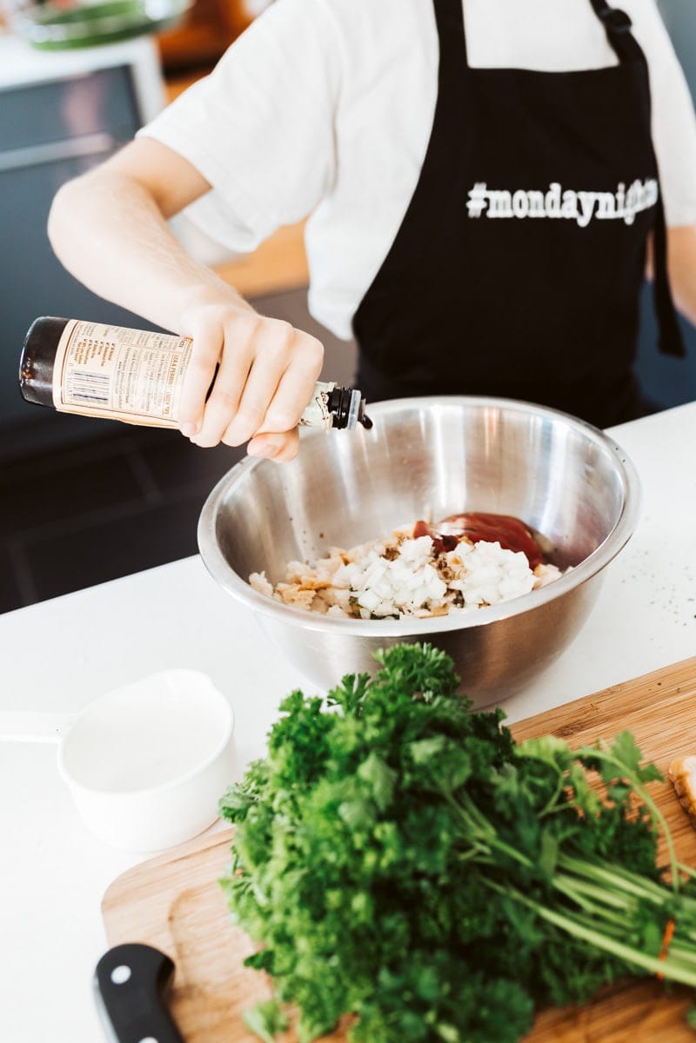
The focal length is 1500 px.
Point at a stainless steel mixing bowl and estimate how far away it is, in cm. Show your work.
Position in the image: (427, 487)
Opposite edges: (202, 547), (637, 512)
Span in the image = sqrt((637 - 202)**2 + (547 - 512)**2) = 436 px
True span ~ 27.2 cm
Depth = focal length * true span / span in the image = 1500 * 27.2 / 436 = 93.6 cm
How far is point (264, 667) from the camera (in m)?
0.884
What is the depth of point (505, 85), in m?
1.056
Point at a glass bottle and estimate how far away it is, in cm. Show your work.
Position in the image: (137, 375)
Opposite edges: (22, 355), (370, 421)
Span in the image = sqrt((370 - 22)**2 + (421 - 355)**2) = 354 px
True span ~ 18.0 cm
Depth = focal length * true span / span in the image = 1500 * 18.0 / 354 = 76.3 cm
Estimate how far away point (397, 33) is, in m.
1.038
